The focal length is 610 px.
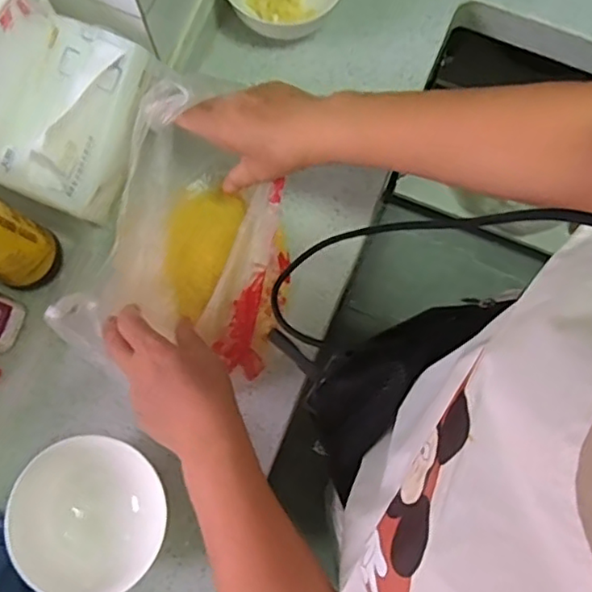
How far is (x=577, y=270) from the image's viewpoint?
0.26 meters

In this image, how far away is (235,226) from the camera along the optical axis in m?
0.58

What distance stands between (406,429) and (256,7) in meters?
0.46

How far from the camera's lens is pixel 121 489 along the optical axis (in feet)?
1.68

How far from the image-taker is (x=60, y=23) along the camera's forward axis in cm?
53.4

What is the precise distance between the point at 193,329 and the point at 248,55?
326 mm

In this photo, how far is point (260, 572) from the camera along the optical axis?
36.4 centimetres

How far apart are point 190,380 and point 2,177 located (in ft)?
0.86

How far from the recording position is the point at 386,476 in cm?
39.7

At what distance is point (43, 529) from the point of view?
49.7 centimetres

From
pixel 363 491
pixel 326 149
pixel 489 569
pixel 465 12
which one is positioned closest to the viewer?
pixel 489 569

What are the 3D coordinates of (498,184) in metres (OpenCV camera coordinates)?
(0.134, -0.073, 0.401)

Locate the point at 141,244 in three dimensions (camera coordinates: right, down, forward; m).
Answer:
(-0.131, -0.043, 0.524)

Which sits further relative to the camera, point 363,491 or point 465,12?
point 465,12

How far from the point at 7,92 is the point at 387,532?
1.549ft

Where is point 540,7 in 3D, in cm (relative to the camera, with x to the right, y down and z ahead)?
(26.7, -31.3, 66.6)

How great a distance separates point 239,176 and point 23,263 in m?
0.20

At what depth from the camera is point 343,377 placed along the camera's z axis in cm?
45.2

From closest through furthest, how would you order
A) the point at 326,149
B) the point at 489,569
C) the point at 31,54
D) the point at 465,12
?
1. the point at 489,569
2. the point at 326,149
3. the point at 31,54
4. the point at 465,12

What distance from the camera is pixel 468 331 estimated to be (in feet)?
1.44

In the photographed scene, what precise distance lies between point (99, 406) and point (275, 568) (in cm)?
27.8

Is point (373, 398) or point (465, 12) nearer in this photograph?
point (373, 398)

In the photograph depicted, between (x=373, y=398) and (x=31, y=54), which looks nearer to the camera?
(x=373, y=398)
